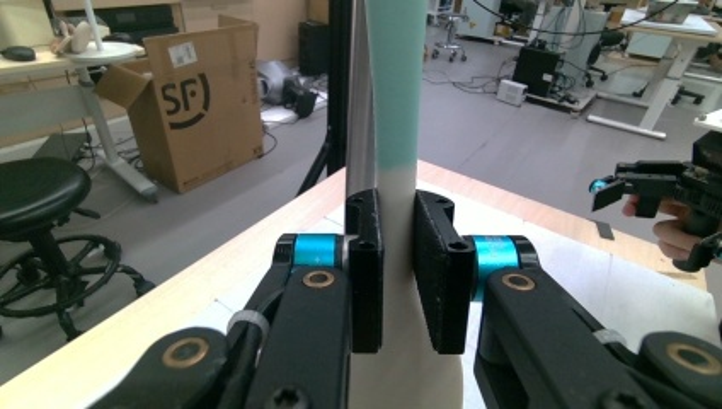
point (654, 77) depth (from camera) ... 3.20 m
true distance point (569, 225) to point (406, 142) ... 0.64 m
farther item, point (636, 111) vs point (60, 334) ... point (636, 111)
